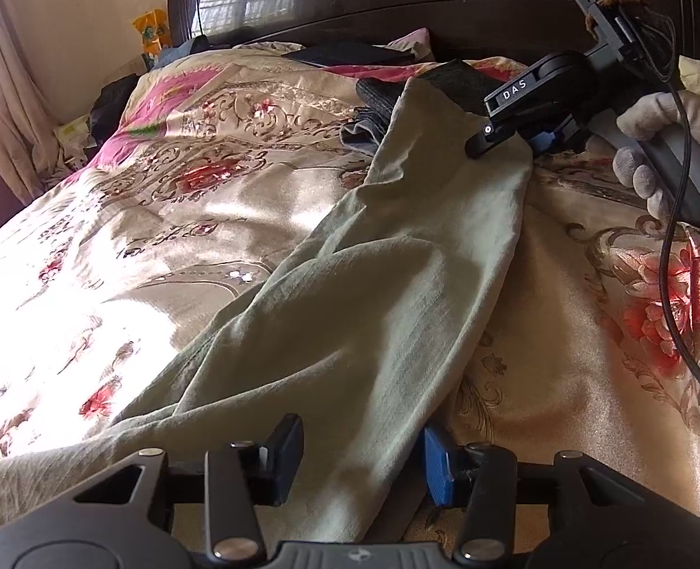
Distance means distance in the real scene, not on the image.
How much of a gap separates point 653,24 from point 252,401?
317mm

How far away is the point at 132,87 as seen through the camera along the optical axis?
4.386ft

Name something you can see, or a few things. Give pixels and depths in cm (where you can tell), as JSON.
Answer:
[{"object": "black cable", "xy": [664, 284]}, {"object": "floral bedspread", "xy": [101, 251], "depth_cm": 46.2}]

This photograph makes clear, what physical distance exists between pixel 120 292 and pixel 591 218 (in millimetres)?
413

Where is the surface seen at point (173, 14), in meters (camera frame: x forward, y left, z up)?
(1.145, 0.610, 0.955)

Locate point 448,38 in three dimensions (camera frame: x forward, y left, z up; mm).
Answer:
(731, -194, 505)

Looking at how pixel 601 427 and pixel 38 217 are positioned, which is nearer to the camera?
pixel 601 427

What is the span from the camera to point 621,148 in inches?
9.35

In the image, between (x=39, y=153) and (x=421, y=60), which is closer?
(x=421, y=60)

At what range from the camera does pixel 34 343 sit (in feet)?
1.06

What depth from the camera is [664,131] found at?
19.9 centimetres

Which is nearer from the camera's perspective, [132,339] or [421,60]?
[132,339]

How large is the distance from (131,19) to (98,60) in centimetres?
38.6

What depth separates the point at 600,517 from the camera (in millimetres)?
57

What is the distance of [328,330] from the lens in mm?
200

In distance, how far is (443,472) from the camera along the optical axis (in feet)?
0.31

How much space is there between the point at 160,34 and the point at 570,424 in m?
1.74

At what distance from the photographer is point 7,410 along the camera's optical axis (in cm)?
25.1
